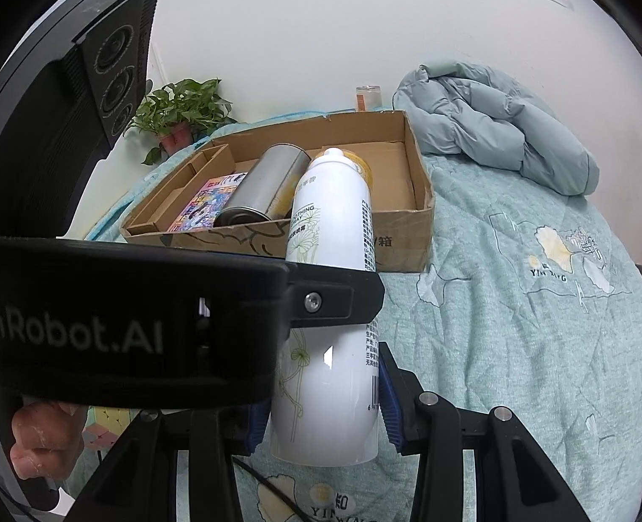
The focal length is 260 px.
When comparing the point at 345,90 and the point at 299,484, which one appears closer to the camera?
the point at 299,484

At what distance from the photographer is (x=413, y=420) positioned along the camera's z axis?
0.063 meters

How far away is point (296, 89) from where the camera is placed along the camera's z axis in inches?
31.72

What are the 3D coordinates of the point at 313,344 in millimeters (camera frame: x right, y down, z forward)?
(-3, 28, 85)

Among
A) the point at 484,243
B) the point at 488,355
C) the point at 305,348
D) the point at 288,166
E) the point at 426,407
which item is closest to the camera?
the point at 426,407

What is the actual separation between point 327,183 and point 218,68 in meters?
1.050

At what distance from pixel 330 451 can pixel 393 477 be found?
10.4 centimetres

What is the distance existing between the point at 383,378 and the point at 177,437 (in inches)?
2.89

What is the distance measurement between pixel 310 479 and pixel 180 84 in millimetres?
1115

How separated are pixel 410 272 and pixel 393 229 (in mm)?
56

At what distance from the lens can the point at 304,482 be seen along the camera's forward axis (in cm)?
13.0

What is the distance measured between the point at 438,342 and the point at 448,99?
18.15 inches

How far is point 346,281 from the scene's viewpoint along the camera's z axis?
80mm

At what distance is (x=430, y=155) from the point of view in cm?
43.3

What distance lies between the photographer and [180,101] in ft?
2.310

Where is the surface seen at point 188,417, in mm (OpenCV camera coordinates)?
(-42, 48, 63)

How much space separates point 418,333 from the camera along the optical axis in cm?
19.8

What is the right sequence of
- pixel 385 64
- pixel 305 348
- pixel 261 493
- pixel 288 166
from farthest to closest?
1. pixel 385 64
2. pixel 288 166
3. pixel 261 493
4. pixel 305 348

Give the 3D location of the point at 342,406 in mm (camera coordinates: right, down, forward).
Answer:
(7, 48, 77)

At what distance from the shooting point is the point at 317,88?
0.794m

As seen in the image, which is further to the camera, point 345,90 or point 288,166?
point 345,90

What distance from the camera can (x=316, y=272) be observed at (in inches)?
2.82

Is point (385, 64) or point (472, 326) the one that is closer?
point (472, 326)
